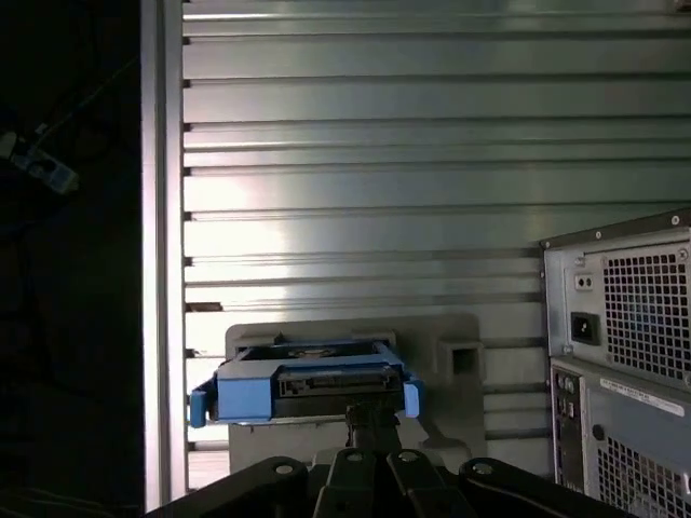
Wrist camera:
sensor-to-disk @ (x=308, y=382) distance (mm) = 215
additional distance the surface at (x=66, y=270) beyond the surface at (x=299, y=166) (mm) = 767
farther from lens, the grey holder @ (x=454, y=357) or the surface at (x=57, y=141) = surface at (x=57, y=141)
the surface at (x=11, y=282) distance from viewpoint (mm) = 1131
